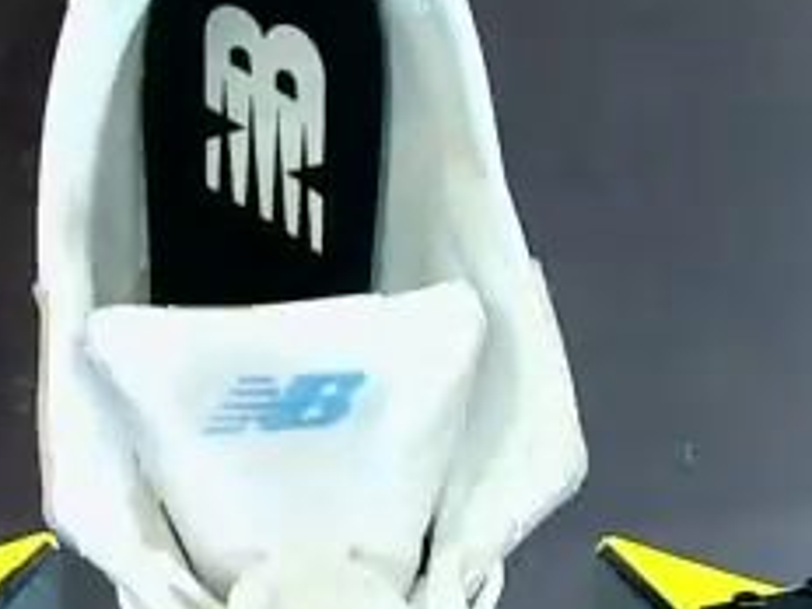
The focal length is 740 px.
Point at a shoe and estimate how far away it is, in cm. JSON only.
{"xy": [306, 393], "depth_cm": 12.6}
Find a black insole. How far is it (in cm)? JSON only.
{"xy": [260, 68], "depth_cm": 16.6}
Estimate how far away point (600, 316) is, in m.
0.24
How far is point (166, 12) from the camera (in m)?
0.16
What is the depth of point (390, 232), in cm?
17.1
